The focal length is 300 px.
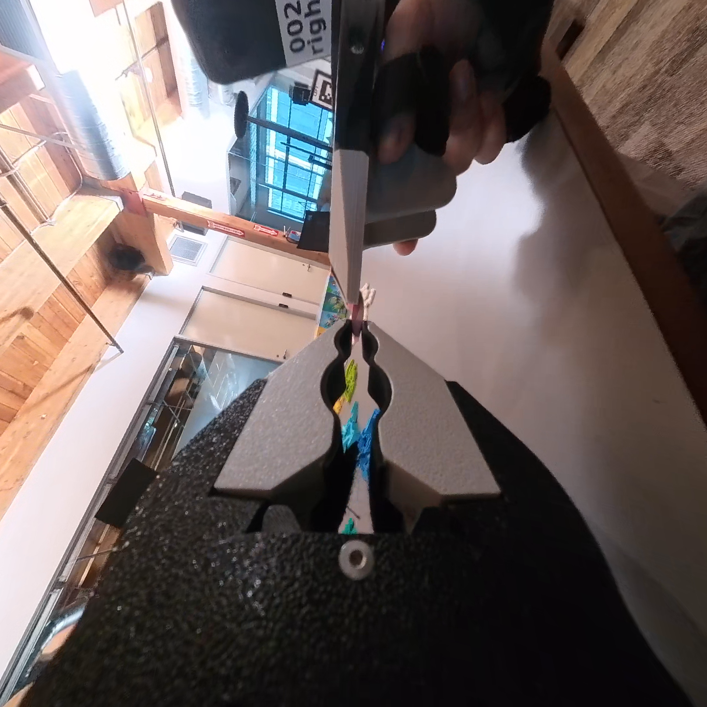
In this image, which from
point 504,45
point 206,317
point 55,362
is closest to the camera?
point 504,45

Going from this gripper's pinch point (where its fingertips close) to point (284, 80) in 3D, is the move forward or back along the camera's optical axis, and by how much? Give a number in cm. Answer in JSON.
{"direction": "forward", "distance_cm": 472.6}

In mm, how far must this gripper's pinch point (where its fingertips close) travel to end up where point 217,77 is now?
167

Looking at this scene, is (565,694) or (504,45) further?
(504,45)

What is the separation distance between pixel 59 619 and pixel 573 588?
500.9 cm

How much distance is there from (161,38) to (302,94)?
187.2cm

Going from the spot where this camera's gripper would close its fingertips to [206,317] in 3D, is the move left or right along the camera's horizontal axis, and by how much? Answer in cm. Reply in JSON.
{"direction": "left", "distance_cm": 221.1}

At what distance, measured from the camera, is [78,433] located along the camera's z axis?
131.41 inches

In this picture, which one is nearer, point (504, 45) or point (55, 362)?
point (504, 45)

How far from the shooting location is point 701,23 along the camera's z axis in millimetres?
768

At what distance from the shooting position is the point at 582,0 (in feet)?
3.956

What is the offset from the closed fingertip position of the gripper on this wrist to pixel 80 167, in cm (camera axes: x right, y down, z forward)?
(-294.9, -199.8, 305.6)

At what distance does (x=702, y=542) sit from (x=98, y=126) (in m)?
3.430

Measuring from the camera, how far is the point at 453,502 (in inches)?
2.46

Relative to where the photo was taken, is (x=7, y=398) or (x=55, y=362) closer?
(x=7, y=398)

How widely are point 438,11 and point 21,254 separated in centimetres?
411.8

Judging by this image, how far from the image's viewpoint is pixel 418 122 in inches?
5.22

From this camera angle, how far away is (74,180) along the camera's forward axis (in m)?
3.202

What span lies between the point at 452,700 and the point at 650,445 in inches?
3.32

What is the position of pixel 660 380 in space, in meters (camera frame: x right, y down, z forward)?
(0.086, 0.008, 0.083)

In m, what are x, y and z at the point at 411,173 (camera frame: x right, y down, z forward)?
(0.027, -0.084, 0.139)

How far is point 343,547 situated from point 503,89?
20.9 centimetres

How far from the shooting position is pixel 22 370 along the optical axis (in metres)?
3.100

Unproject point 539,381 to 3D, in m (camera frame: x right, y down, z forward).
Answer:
(0.077, 0.011, 0.122)

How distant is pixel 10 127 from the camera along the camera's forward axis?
221.3 centimetres

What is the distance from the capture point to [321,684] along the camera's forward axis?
0.124ft

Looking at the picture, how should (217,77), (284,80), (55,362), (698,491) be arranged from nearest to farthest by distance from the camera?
(698,491)
(217,77)
(55,362)
(284,80)
